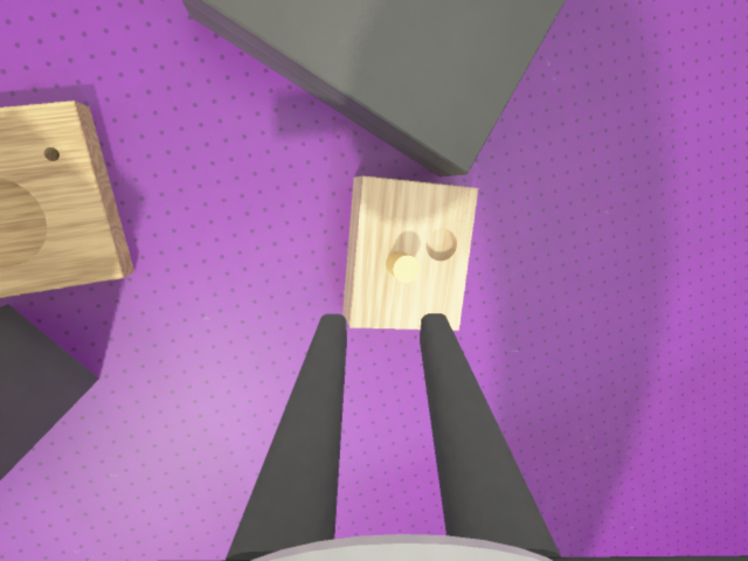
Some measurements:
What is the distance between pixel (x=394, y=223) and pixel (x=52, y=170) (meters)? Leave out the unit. 0.139
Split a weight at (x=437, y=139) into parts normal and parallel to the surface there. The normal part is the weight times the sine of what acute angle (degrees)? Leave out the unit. 90
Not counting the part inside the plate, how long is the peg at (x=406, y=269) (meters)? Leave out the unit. 0.014
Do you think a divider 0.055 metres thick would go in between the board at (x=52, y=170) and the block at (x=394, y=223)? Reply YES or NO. YES.
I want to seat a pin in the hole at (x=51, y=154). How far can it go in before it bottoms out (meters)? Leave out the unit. 0.011
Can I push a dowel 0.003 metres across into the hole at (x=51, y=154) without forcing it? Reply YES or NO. YES.
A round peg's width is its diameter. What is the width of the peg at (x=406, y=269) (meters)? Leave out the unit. 0.012
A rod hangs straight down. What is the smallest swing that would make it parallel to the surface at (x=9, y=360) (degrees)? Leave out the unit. 0
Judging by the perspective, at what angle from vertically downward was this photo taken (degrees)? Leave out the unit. 17
